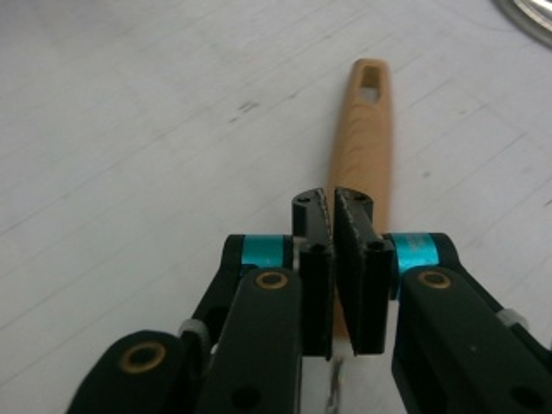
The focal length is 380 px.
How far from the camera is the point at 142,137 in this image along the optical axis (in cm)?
17.7

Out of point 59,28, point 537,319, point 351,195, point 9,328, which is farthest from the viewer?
point 59,28

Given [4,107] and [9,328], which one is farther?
[4,107]

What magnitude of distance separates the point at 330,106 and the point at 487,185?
0.074m

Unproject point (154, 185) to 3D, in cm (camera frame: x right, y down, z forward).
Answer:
(-5.3, -0.9, 16.4)

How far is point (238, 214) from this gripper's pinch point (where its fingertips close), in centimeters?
4.9

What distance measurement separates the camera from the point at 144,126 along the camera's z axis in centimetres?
17.9

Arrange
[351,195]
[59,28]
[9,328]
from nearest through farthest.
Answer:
[351,195] < [9,328] < [59,28]

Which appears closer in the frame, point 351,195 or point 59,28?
point 351,195

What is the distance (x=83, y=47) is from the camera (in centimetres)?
21.0

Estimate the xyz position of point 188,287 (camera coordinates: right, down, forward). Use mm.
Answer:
(-33, 30, 142)

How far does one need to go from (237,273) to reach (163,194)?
9.2cm

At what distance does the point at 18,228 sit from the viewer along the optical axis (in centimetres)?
16.4

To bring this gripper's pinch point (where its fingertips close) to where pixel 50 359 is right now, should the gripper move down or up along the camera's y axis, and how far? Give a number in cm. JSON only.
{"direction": "down", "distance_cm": 4.7}

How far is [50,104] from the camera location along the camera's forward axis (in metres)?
0.194

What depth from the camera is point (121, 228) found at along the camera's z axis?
6.19 inches

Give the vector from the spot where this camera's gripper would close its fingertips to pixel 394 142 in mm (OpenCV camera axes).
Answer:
(37, -36, 45)

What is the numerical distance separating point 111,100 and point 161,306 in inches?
4.33

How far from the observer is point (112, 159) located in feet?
0.569

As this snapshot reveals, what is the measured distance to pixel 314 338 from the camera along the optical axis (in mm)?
77

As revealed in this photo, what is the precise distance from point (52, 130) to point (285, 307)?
176 millimetres

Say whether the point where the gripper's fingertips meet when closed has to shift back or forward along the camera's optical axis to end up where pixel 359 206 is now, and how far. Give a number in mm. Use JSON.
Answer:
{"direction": "back", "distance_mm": 19}

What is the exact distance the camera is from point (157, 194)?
162mm

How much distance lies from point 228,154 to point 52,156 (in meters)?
0.086

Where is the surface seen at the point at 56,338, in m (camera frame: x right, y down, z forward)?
(-0.081, 0.049, 0.140)
